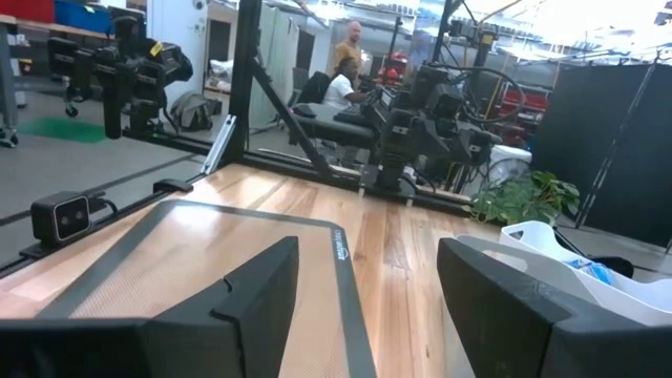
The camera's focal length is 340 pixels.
[INFO] wrist-cam end effector alignment to the white plastic bin at (620, 299): right: 0.301 m, down: 0.188 m
[INFO] forward distance from the fingertips along the tool axis to the white plastic bin at (620, 299): 0.212 m
